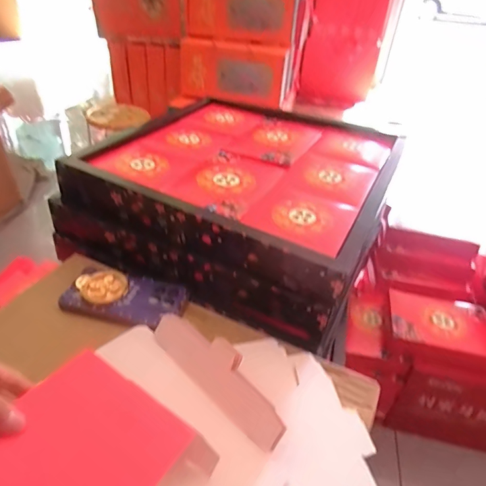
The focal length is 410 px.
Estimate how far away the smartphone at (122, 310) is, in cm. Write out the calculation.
Edges: (70, 286), (183, 312)
Physical span across the view ≈ 14.7 cm
Span in the image = √((183 − 70)² + (312 − 286)²) = 116 px
Distance = focal length × physical span / span in the image = 410 × 14.7 / 116 = 52.0 cm
